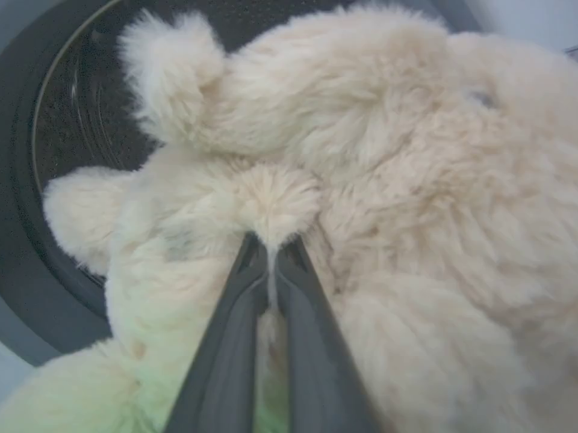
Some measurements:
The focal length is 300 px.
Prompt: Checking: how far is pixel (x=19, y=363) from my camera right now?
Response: Approx. 0.203 meters.

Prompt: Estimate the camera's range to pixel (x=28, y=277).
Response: Approx. 0.190 meters.

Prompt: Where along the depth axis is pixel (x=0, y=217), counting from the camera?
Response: Approx. 0.171 meters.

